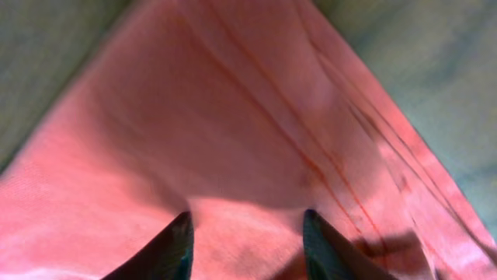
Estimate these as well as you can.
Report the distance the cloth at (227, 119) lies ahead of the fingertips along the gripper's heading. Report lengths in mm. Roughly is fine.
7

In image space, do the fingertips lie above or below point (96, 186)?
below

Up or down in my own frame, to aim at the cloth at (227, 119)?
up

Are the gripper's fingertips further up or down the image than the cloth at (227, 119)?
down

